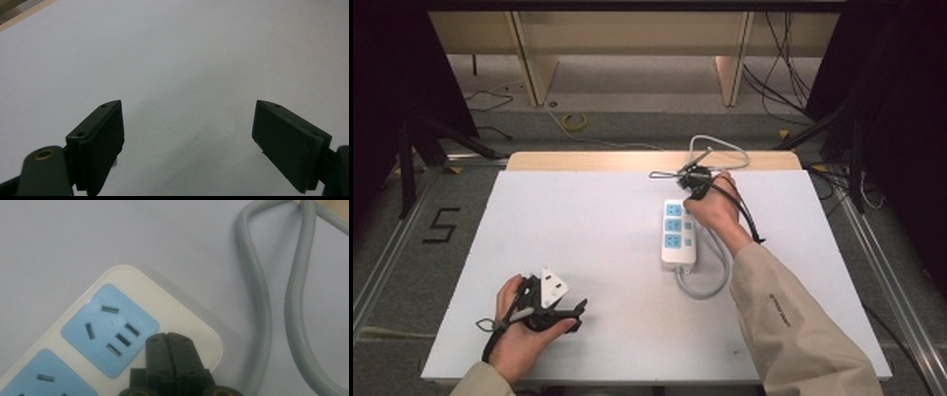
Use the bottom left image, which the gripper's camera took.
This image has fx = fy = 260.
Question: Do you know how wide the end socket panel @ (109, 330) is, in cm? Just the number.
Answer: 3.4

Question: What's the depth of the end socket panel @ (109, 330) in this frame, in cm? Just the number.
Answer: 12.0

